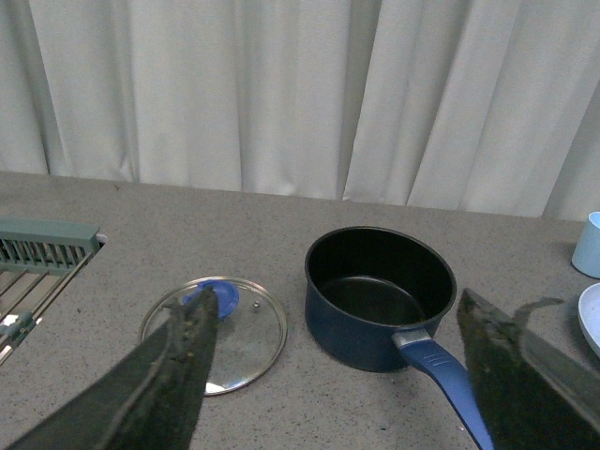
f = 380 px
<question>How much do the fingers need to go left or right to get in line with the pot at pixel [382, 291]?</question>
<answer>right: 102 millimeters</answer>
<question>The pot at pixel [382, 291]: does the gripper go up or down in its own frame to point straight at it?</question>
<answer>down</answer>
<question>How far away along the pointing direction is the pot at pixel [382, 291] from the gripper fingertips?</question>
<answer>322 millimeters</answer>
